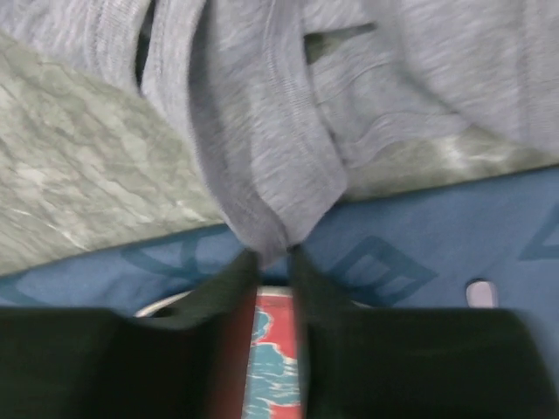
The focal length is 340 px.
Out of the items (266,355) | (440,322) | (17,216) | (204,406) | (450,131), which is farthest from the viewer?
(266,355)

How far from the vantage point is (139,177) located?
0.163 m

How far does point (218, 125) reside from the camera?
0.123 meters

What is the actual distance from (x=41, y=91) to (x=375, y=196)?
151mm

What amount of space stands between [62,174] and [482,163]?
0.196 metres

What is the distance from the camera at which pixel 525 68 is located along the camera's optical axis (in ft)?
0.332

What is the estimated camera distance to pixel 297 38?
4.37 inches

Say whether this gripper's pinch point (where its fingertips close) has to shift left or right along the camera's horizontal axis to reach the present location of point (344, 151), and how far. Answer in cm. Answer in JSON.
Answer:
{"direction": "right", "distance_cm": 2.8}

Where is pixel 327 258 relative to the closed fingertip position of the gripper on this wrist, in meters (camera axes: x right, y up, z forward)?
(0.026, -0.007, 0.025)

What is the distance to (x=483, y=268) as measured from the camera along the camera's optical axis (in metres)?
0.184

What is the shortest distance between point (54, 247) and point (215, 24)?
0.163 meters

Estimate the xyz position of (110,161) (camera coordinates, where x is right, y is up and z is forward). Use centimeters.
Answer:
(-8.2, 2.1, 15.8)

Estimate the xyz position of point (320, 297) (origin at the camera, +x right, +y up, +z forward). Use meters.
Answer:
(0.008, -0.022, 0.086)

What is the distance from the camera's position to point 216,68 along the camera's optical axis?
11.2 cm

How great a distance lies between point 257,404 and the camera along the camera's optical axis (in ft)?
0.923

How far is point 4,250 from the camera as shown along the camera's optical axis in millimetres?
197

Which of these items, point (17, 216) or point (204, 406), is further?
point (17, 216)

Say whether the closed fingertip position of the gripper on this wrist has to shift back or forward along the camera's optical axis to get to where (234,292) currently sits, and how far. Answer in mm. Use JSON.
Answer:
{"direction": "back", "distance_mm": 54}

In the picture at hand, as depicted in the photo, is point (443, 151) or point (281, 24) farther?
point (443, 151)

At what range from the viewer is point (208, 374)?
0.068m

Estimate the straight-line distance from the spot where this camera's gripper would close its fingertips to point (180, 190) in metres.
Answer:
0.057

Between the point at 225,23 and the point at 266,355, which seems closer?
the point at 225,23

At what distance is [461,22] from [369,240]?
0.322ft

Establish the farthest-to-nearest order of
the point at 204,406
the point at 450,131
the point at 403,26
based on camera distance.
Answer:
the point at 450,131, the point at 403,26, the point at 204,406

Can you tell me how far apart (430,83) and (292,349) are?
0.610ft

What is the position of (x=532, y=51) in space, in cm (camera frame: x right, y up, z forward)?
(7.2, 4.6, 9.9)

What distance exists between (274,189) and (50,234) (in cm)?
13.8
